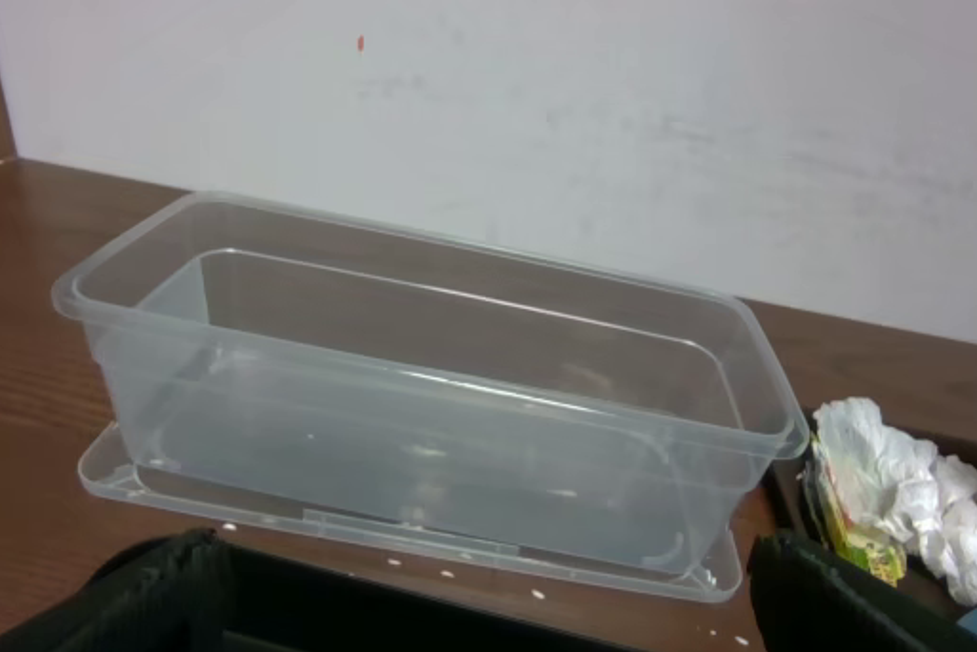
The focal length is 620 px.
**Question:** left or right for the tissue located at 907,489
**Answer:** Right.

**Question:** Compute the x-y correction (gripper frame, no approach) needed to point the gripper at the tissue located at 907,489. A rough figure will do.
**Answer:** Right 0.23 m and down 0.15 m.

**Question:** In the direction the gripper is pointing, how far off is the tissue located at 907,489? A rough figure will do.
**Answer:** 0.20 m.

